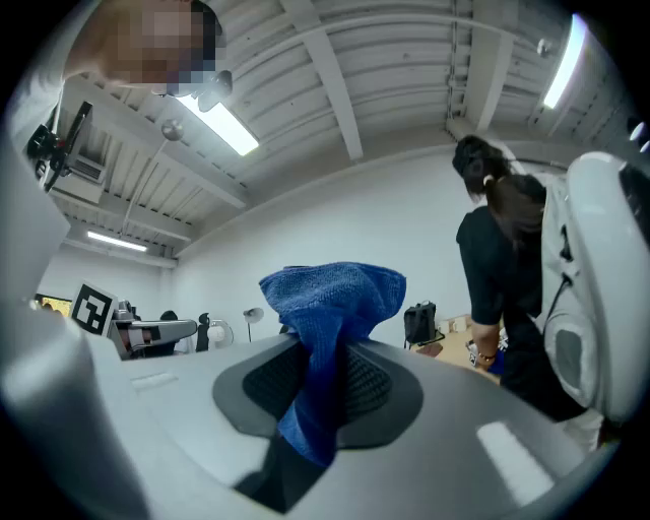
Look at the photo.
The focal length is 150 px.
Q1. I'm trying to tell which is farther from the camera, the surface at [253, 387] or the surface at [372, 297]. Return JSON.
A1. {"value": "surface at [372, 297]"}

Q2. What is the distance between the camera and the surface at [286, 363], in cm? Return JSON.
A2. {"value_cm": 7.5}

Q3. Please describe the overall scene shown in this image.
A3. A wide-angle camera looks past a gripper holding a blue cloth in a room with white walls and a white beamed ceiling fitted with bright strip lights. A person with dark, tied-back hair and a black top stands on the right beside white equipment, and part of another person, with the face blurred, is visible at the upper left. A black backpack and a black-and-white square marker can also be seen in the background.

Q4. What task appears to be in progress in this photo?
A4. The gripper appears to be picking up or moving a piece of fabric.

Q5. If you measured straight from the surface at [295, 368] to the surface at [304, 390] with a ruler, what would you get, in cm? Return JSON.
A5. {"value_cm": 2.4}

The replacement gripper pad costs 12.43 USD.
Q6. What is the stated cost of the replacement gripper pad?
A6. 12.43 USD

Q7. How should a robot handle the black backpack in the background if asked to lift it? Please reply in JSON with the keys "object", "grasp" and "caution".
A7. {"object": "black backpack", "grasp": "Grip it firmly by a top handle or strap, if one is accessible.", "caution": "Lift slowly, as the weight of the contents is unknown."}

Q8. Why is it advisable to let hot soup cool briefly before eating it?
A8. Allowing it to cool reduces the risk of burning one's mouth.

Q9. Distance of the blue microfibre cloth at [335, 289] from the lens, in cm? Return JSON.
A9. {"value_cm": 9.4}

